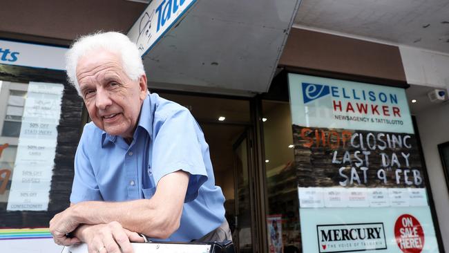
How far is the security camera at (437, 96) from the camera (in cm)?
469.5
